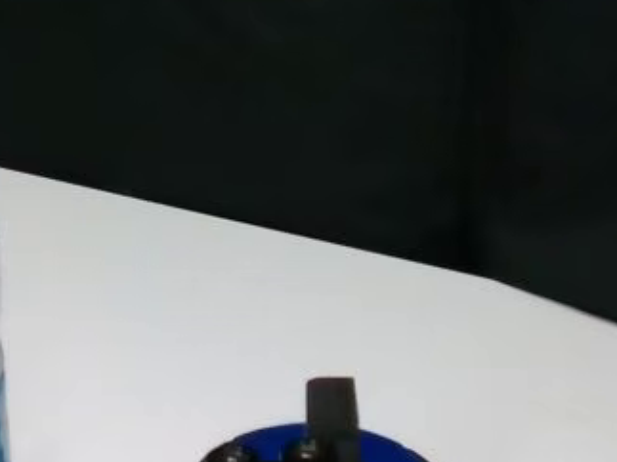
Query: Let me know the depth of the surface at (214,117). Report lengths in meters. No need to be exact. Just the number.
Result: 0.58
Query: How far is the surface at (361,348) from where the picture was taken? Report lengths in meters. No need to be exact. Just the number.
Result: 0.49
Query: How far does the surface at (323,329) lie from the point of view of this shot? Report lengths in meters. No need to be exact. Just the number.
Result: 0.50
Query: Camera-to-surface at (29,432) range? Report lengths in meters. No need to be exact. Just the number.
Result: 0.41
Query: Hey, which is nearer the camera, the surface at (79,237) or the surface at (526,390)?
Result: surface at (526,390)
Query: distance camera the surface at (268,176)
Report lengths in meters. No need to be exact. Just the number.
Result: 0.59
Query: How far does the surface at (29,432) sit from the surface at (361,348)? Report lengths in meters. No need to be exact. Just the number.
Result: 0.15
